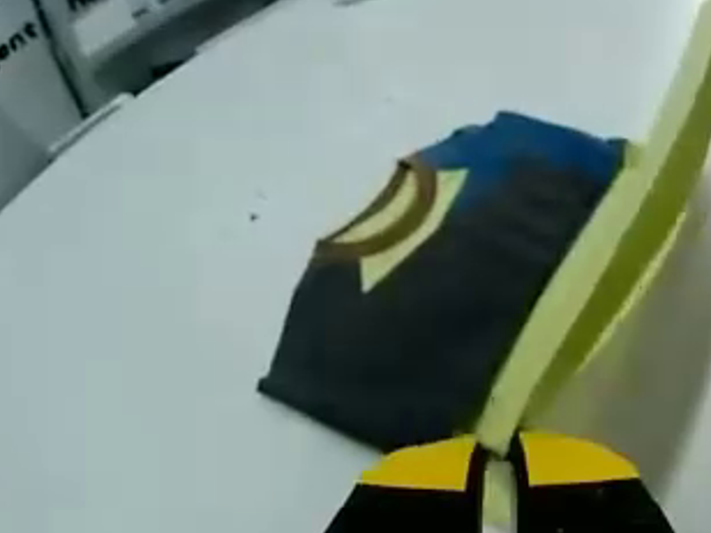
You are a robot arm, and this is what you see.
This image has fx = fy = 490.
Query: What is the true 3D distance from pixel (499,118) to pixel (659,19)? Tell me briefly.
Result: Close to 40.0 cm.
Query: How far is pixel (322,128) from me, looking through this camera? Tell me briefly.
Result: Close to 57.9 cm.
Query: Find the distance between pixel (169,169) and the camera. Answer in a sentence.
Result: Pixel (169,169) sits about 62.2 cm away.
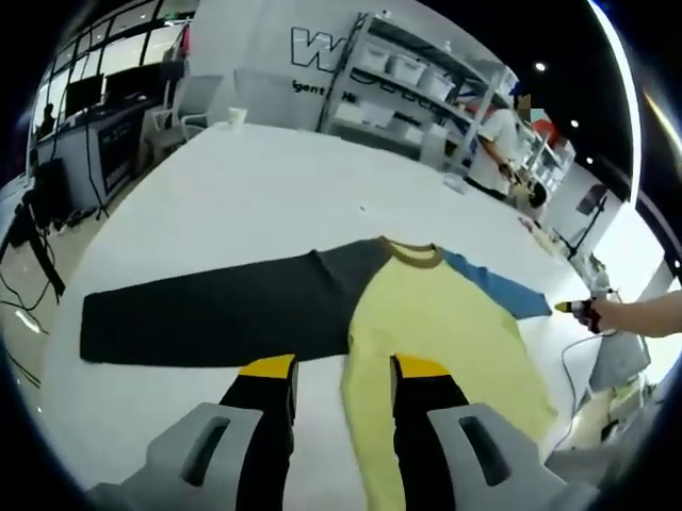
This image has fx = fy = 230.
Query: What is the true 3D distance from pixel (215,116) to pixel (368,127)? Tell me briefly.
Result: Close to 160.3 cm.
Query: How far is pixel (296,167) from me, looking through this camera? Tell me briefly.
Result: Close to 52.1 cm.
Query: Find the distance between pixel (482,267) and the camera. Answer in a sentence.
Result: Pixel (482,267) sits about 42.9 cm away.
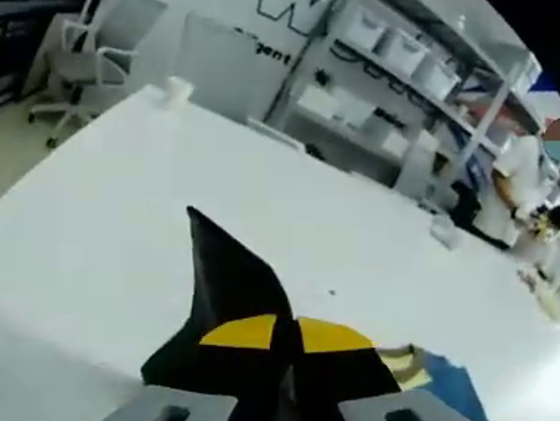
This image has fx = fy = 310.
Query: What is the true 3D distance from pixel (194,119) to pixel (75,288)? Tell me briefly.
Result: Close to 59.9 cm.
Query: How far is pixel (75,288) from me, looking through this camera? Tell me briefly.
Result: Close to 26.0 cm.
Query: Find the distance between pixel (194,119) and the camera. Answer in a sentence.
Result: Pixel (194,119) sits about 76.8 cm away.
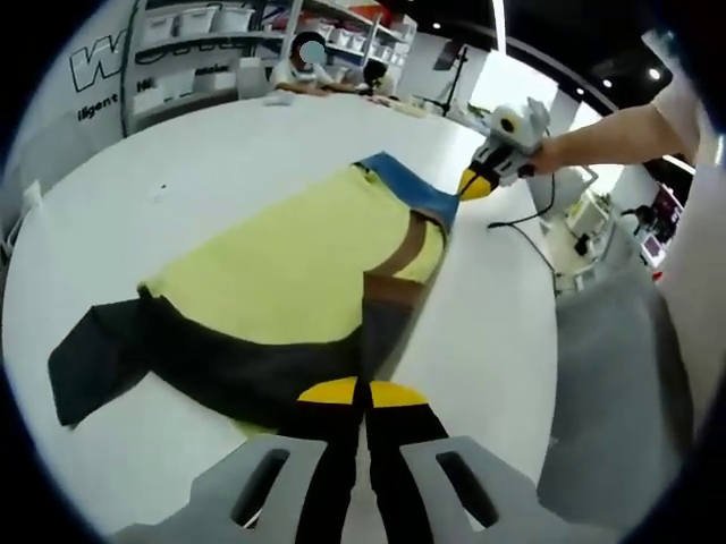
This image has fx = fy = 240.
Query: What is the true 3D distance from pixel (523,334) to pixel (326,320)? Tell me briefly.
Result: Close to 21.8 cm.
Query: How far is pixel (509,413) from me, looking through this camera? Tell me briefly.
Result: Close to 16.1 cm.
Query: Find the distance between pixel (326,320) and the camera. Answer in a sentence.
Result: Pixel (326,320) sits about 17.7 cm away.
